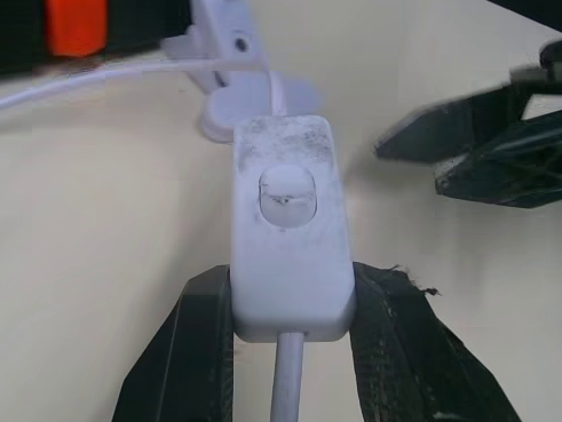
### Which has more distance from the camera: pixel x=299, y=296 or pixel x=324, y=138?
pixel x=324, y=138

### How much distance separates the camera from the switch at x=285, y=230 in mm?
92

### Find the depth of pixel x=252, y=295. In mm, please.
85

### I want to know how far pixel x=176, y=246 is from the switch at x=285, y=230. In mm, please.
120

